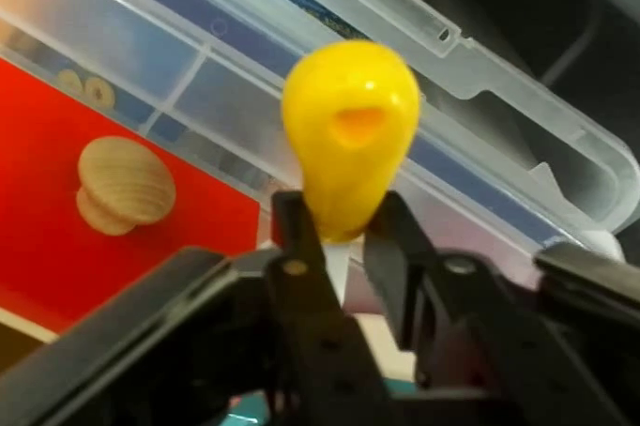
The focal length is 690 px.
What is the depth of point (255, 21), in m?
0.24
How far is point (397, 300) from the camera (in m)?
0.14
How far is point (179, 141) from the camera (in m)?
0.27
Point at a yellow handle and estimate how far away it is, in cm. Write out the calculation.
Pixel: (350, 97)
Edges: (297, 154), (418, 121)
Size in pixels = √((418 - 297)² + (154 - 121)²) = 125 px
True size ≈ 2.7 cm
Depth = focal length · true size / size in pixels = 690 · 2.7 / 125 = 14.9 cm
